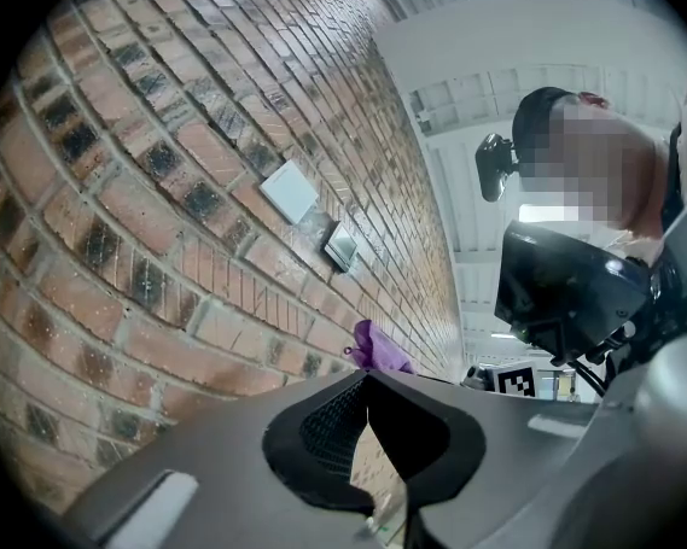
What's the range from the camera to the panel at (339, 247)? Roughly 397 millimeters.
In this photo, does the spot at pixel (390, 124) lie less than 1400 millimeters from the point the shot was taken from? Yes
What's the z-distance of the spot at pixel (254, 133) from the camera? It's roughly 246 millimeters from the lens.
Is it the case that the spot at pixel (403, 375) lies farther from the camera than the spot at pixel (424, 171)? No
What distance separates the spot at pixel (429, 127) from the camera? Depth: 1049 millimeters.
How far is the spot at pixel (390, 124) located from the panel at (339, 247)? About 649 millimeters apart.
